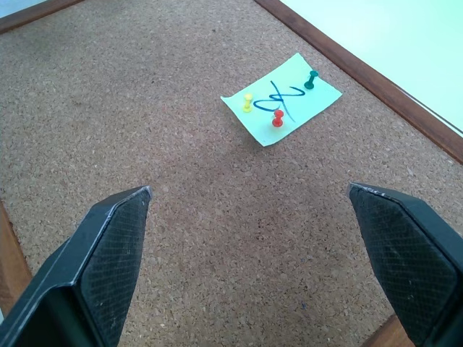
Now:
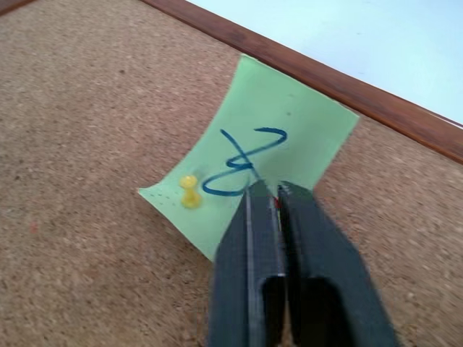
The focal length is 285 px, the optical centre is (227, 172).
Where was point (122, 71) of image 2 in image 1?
[214, 30]
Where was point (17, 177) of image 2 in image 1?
[153, 81]
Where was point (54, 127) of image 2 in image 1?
[172, 58]
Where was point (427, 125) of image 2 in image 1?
[393, 94]
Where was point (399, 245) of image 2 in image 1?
[352, 150]
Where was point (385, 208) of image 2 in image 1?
[351, 132]
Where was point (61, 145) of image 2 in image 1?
[176, 68]
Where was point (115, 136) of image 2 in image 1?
[207, 69]
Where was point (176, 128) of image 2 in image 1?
[243, 70]
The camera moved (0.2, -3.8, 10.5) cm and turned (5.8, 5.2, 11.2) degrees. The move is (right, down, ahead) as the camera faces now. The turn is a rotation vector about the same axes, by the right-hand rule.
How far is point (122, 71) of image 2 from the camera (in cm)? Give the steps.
Match in image 1: (214, 30)
Lens distortion: small
Without the rotation = (214, 30) rotated by (-5.8, -5.2, -11.2) degrees = (165, 70)
Disparity in x = 165 - 122 = 43 px
Pixels from centre = 165 - 227 = -62 px
Depth = (focal length * move right - pixels from centre * move ahead) / disparity = (285 * 0.2 - (-62) * 10.5) / 43 = (57 - (-651)) / 43 = 708 / 43 = 16.5 cm
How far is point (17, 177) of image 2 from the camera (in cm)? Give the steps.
Match in image 1: (153, 81)
Lens distortion: small
Without the rotation = (153, 81) rotated by (-5.8, -5.2, -11.2) degrees = (113, 128)
Disparity in x = 113 - 17 = 96 px
Pixels from centre = 113 - 227 = -114 px
Depth = (focal length * move right - pixels from centre * move ahead) / disparity = (285 * 0.2 - (-114) * 10.5) / 96 = (57 - (-1197)) / 96 = 1254 / 96 = 13.1 cm
